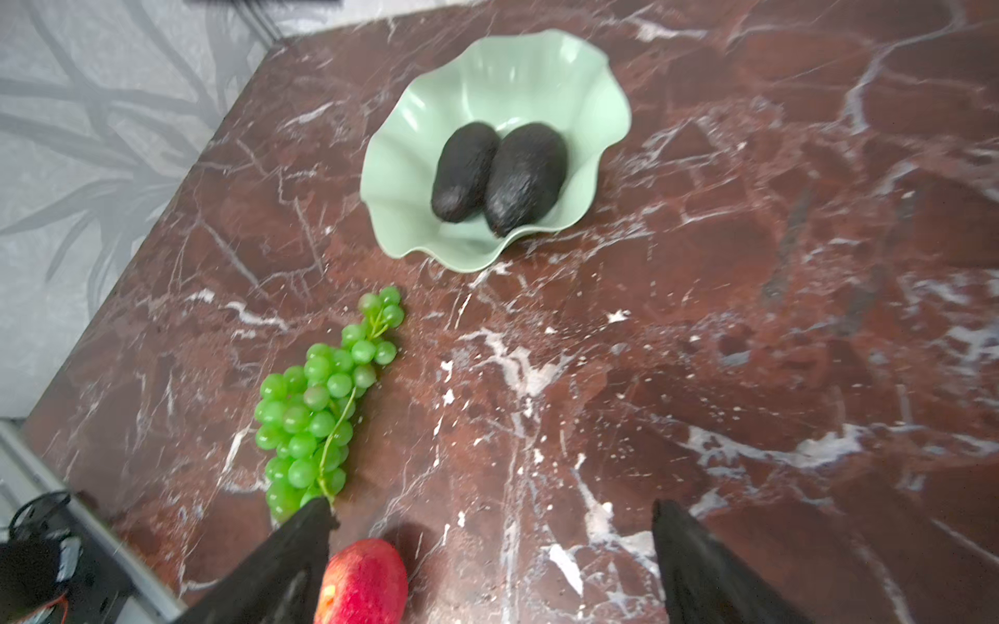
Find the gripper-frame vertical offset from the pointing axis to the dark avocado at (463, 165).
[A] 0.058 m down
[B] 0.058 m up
[B]
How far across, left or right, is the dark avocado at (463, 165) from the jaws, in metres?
0.016 m left
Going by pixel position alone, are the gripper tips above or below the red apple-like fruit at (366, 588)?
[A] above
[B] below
[A]
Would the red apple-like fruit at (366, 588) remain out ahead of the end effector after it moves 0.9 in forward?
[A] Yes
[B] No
[A]
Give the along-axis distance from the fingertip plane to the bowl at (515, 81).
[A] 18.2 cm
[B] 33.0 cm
[B]
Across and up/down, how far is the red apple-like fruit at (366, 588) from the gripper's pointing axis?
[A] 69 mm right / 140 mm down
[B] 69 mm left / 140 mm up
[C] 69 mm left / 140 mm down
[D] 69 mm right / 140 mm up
[C]
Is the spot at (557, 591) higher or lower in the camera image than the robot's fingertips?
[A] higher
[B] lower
[B]
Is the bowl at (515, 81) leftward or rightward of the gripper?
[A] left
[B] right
[B]
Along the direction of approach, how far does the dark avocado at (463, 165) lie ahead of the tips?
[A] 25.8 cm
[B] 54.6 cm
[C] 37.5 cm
[A]
